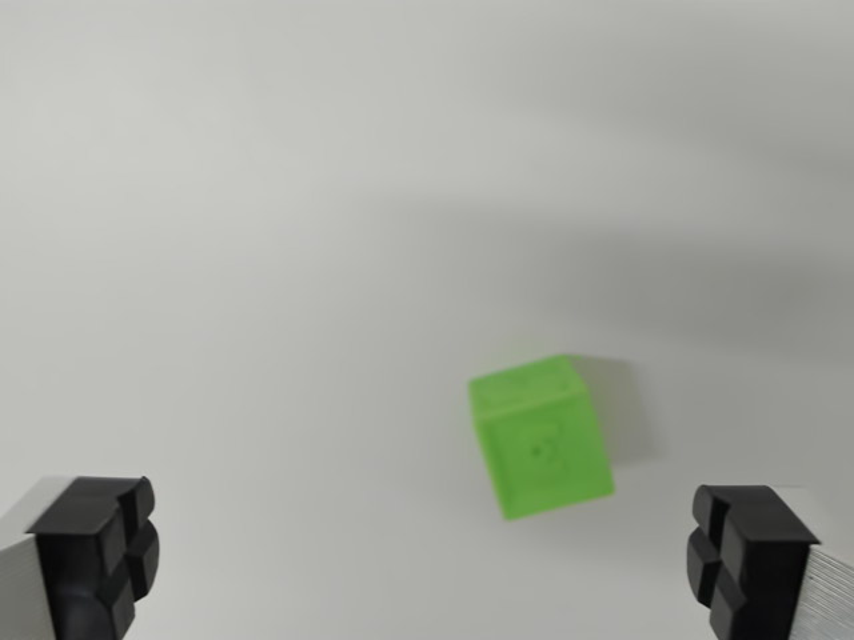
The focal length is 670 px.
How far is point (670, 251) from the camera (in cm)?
33.8
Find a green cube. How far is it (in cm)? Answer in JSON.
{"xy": [531, 410], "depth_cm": 30.5}
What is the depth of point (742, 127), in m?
0.324
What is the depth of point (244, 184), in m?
0.331
